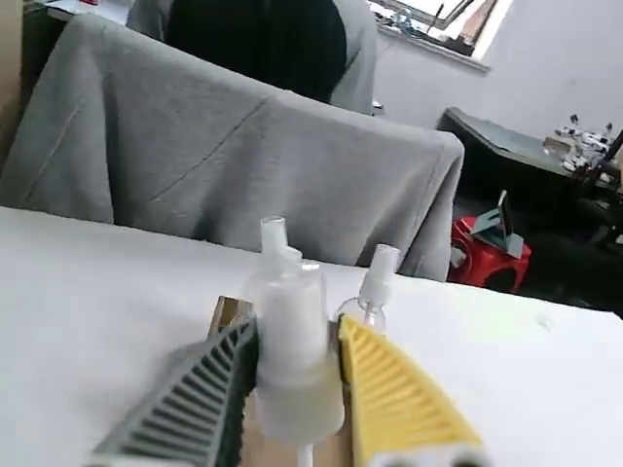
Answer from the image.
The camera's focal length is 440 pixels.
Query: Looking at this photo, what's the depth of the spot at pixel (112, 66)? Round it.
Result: 41 centimeters.
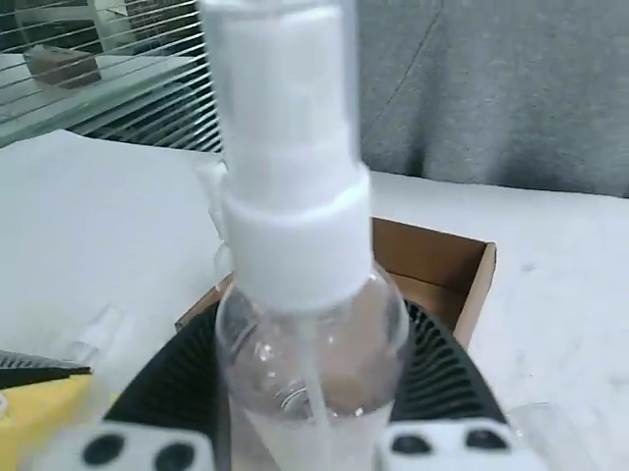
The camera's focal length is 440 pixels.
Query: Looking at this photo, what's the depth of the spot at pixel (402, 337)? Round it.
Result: 11 centimeters.
